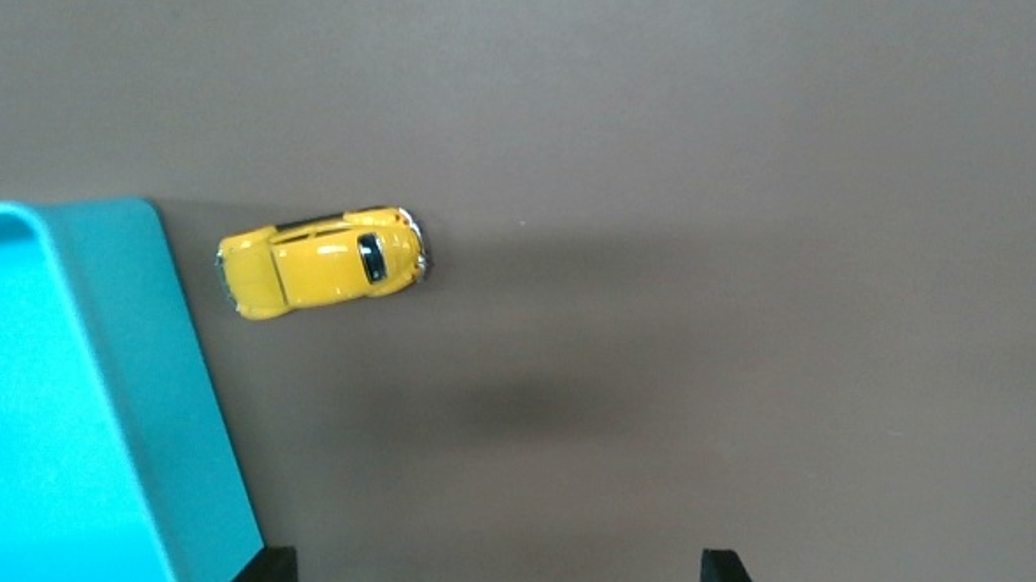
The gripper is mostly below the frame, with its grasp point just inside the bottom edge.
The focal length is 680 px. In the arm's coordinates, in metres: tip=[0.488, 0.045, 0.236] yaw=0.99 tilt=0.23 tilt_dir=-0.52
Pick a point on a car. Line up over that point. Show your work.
Car: at (321, 266)
Going straight down, the gripper lands at: (520, 286)
Gap right in the image ~ -0.102 m
Gap up in the image ~ 0.023 m
Image right, in the arm's axes = (cos(yaw), sin(yaw)) = (cos(0.99), sin(0.99)) = (0.549, 0.836)
Image up, in the arm's axes = (-sin(yaw), cos(yaw)) = (-0.836, 0.549)
Move = gap right * image right + gap up * image up = -0.102 * (0.549, 0.836) + 0.023 * (-0.836, 0.549) = (-0.075, -0.073) m
Goal = tip + move = (0.488, 0.045) + (-0.075, -0.073) = (0.413, -0.028) m
Length of the move = sqrt((-0.075)**2 + (-0.073)**2) = 0.105 m
Lined up to begin with (within 0.02 m)? 0.105 >= 0.02, so no
